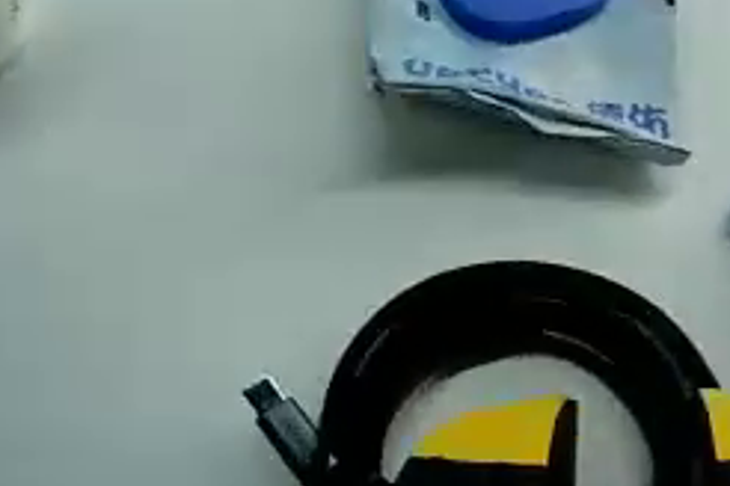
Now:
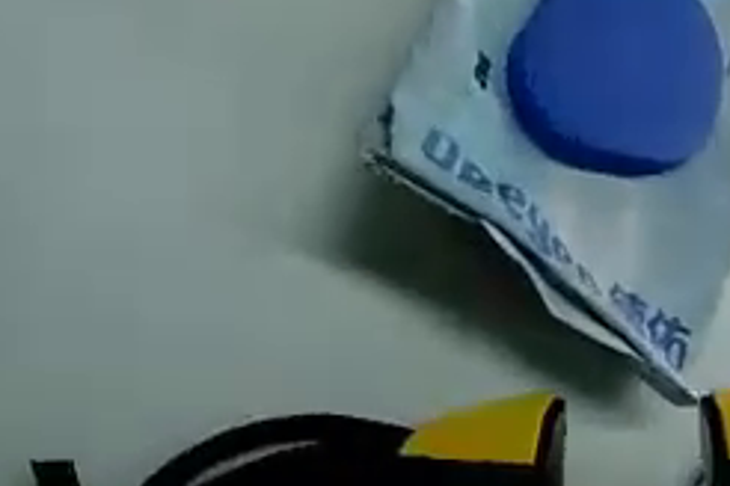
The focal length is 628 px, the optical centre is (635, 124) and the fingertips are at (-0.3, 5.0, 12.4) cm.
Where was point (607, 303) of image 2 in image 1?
[587, 113]
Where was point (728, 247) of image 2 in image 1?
[669, 42]
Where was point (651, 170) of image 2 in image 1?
[582, 17]
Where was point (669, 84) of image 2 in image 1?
out of view
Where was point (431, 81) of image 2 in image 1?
[388, 33]
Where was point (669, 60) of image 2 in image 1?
out of view
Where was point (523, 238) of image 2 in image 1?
[500, 92]
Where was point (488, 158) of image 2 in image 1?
[453, 59]
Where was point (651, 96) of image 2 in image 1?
out of view
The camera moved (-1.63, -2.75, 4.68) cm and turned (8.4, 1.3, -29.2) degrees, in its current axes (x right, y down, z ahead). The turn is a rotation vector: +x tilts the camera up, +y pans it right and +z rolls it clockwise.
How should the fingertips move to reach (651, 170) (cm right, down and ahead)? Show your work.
Match in image 1: (582, 17)
Lens distortion: small
Corrected for the turn = (582, 17) rotated by (-8.4, -1.3, 29.2) degrees = (605, 91)
Parallax in y = 91 − 170 = -79 px
Pixels from centre = 91 − 124 = -33 px
Depth = (focal length × move down − pixels from centre × move ahead) ÷ parallax = (628 × (-2.75) − (-33) × 4.68) ÷ (-79) = (-1727 − (-154.44)) ÷ (-79) = -1572.56 ÷ (-79) = 19.9 cm
Right of the camera = (x − centre x) × depth ÷ focal length = (651 − 635) × 19.9 ÷ 628 = 0.5 cm
Down from the camera = (y − centre y) × depth ÷ focal length = (170 − 124) × 19.9 ÷ 628 = 1.5 cm
From the fingertips = (right, down, depth) − fingertips = (0.5, 1.5, 19.9) − (-0.3, 5.0, 12.4) = (0.8, -3.5, 7.5) cm
Would the fingertips close on that exact spot? no
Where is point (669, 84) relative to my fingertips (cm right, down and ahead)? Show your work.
Match in image 1: out of view, so can't triangulate
Estimated depth ≈ 20.8 cm
Right of the camera = (x − centre x) × depth ÷ focal length = (669 − 635) × 20.8 ÷ 628 = 1.1 cm
Down from the camera = (y − centre y) × depth ÷ focal length = (84 − 124) × 20.8 ÷ 628 = -1.3 cm
From the fingertips = (right, down, depth) − fingertips = (1.1, -1.3, 20.8) − (-0.3, 5.0, 12.4) = (1.4, -6.3, 8.4) cm
Would the fingertips close on that exact spot? no
